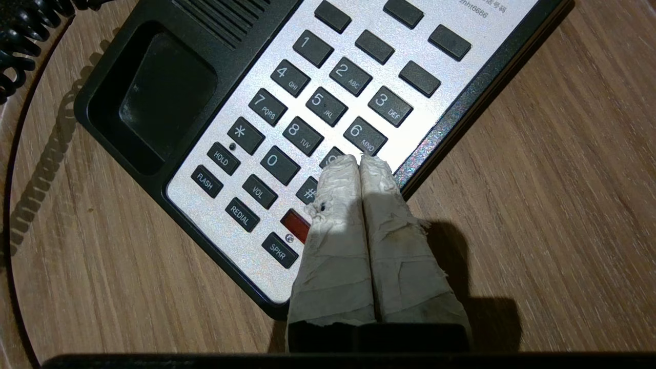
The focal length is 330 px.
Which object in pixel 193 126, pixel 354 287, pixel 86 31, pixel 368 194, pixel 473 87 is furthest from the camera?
pixel 86 31

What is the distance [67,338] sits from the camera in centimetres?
18.0

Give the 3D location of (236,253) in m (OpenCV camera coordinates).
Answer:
(-0.039, 0.030, 0.142)

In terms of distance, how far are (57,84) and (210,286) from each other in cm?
16.6

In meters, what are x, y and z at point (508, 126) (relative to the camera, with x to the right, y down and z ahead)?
(0.091, -0.030, 0.165)

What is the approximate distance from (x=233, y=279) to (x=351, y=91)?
3.66 inches

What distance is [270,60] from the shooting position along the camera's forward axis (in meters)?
0.14

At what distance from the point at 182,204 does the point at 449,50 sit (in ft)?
0.42

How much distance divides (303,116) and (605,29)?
0.520 ft

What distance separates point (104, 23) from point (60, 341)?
19.2 centimetres

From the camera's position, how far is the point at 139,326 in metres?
0.17

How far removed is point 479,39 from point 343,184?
0.265 feet

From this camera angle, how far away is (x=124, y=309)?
0.18m

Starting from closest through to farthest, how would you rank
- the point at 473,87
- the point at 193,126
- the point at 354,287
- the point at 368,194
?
the point at 354,287
the point at 368,194
the point at 473,87
the point at 193,126

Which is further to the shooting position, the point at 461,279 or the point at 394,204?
the point at 461,279

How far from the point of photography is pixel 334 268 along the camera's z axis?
2.99 inches

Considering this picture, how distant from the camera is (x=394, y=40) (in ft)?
0.43

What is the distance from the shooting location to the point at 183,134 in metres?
0.16

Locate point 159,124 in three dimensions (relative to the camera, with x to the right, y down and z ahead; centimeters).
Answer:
(-8.5, -3.1, 16.7)

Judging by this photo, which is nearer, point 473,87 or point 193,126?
point 473,87

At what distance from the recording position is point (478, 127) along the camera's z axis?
168 millimetres

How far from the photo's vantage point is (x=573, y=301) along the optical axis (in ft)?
0.50
